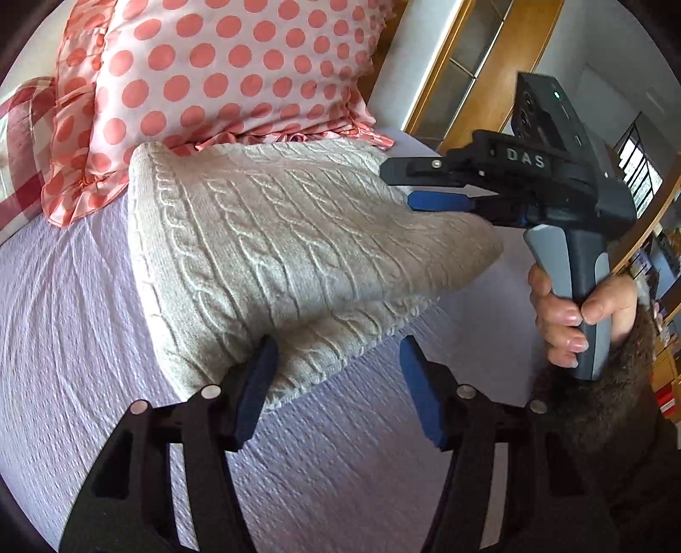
<question>what is distance of the folded sweater at (x=272, y=238) to the camera
Give it in centimeters. Answer 'null' if you can't see it.</question>
<answer>12.3 cm</answer>
<question>What's the depth of point (x=245, y=115) in this frame in centimeters?</question>
<answer>26.1 cm</answer>
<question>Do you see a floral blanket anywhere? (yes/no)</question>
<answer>no</answer>
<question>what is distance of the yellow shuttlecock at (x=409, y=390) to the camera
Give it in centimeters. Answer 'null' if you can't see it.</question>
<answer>null</answer>
